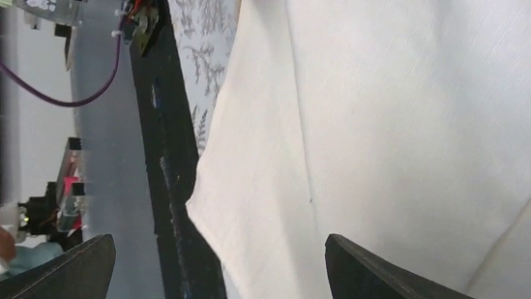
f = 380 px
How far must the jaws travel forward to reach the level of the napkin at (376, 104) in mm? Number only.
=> 60
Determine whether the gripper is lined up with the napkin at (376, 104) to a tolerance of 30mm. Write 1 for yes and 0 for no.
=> 0
